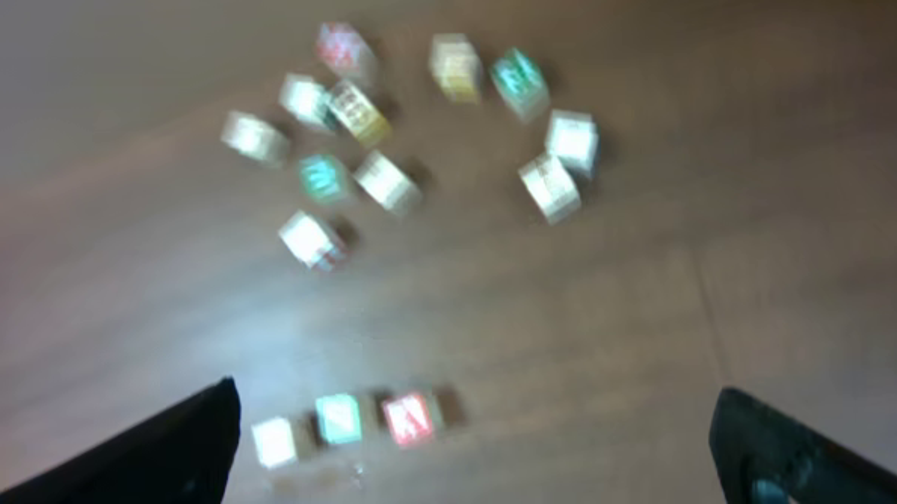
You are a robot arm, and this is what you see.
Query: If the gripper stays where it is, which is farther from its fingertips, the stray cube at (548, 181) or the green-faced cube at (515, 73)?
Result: green-faced cube
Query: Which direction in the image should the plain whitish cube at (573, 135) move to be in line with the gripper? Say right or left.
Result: left
